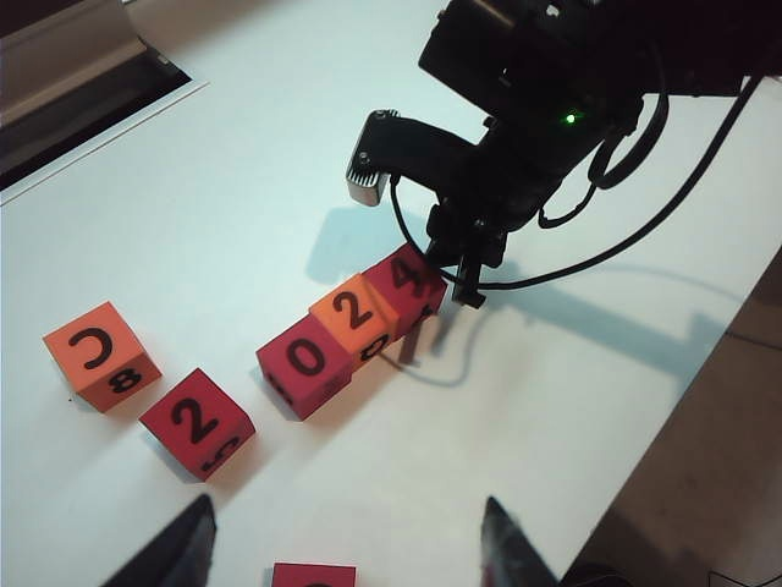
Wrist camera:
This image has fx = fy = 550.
To line the gripper up with the orange cube at (x=95, y=349), it needs to move 20.8 cm left.
The axial distance from the jaws to the orange cube at (x=95, y=349) is 25.7 cm.
